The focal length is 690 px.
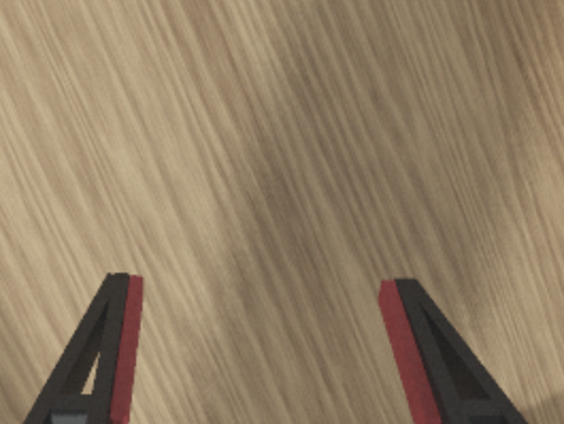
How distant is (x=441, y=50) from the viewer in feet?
0.61

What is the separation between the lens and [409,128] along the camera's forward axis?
0.620 feet

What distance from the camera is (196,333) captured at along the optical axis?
18.4cm

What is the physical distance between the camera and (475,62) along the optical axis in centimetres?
19.1

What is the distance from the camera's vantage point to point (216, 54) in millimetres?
172

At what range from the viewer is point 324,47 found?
0.18 meters

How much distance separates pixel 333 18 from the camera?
17.9 cm

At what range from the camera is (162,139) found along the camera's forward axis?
17.3 centimetres
